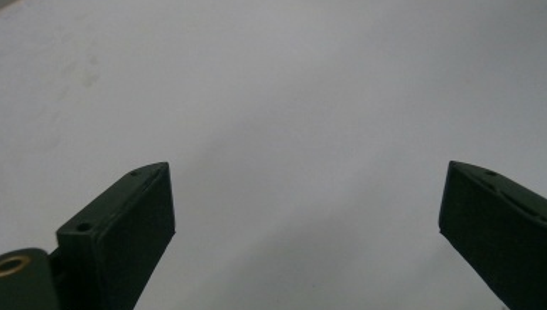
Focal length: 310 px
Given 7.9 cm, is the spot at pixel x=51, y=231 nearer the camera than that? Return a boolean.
False
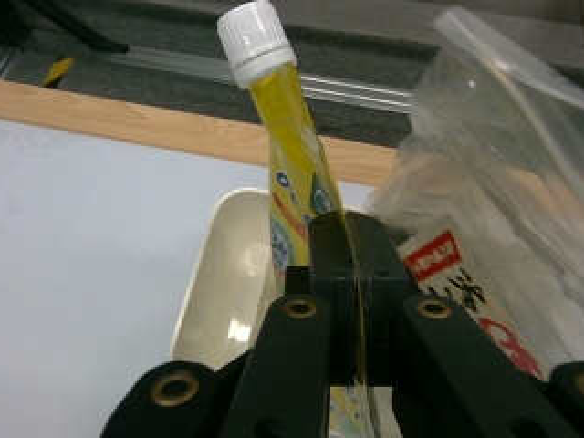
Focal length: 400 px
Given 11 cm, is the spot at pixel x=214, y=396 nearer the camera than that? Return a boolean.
True
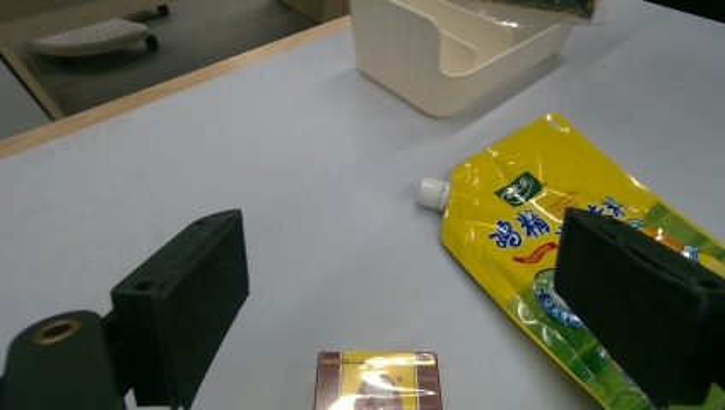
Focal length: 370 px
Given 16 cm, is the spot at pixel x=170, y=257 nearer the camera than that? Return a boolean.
True
